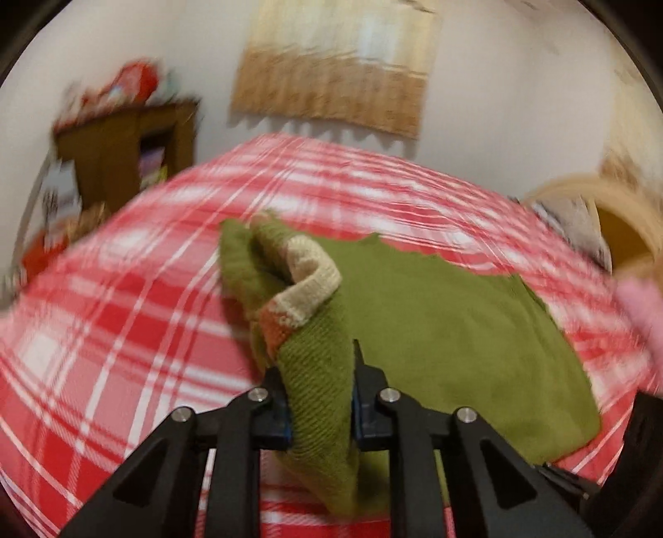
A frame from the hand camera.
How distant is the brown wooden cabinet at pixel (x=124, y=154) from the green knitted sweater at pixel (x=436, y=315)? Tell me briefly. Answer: 1.617 m
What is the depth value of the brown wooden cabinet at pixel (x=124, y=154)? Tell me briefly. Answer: About 0.962 m.
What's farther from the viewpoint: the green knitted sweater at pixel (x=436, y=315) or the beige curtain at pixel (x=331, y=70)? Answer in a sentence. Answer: The farther one is the beige curtain.
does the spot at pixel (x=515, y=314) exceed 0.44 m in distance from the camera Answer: Nope.
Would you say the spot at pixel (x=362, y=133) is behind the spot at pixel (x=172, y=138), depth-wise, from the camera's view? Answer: Yep.
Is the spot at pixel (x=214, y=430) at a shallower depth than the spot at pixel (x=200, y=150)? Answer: Yep.
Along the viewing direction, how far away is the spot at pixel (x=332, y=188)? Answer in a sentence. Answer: The spot at pixel (x=332, y=188) sits about 0.487 m away.
